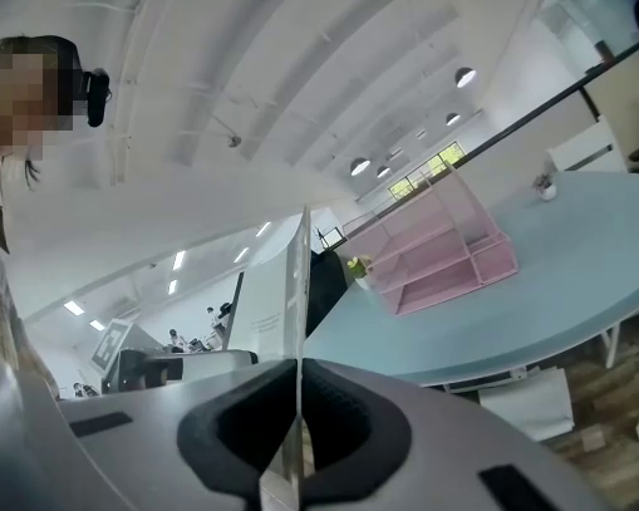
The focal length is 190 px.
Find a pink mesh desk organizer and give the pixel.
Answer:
[443, 255]

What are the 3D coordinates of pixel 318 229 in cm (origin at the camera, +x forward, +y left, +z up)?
(597.2, 3.5, 83.7)

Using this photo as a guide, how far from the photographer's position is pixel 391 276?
503 mm

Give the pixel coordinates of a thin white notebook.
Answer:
[300,306]

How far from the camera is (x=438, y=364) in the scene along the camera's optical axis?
0.256 m

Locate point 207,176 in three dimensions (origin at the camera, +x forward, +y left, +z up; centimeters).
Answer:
(297.3, 198.6, 146.2)

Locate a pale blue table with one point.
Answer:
[568, 280]

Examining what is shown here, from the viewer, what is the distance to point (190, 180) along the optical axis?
2.710 metres

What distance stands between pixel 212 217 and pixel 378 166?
5449 mm

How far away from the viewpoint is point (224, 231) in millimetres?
3184

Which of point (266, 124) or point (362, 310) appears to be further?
point (266, 124)

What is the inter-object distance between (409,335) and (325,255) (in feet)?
2.516

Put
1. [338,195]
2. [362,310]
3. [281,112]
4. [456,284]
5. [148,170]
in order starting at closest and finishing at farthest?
1. [456,284]
2. [362,310]
3. [148,170]
4. [281,112]
5. [338,195]

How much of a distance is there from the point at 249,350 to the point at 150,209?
10.755ft

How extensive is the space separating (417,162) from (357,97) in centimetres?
300.5

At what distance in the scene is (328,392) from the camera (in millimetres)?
79

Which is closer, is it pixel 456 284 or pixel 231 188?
pixel 456 284

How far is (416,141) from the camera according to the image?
16.669 feet

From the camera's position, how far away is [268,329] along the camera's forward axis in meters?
0.144

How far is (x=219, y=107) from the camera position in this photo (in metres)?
2.277
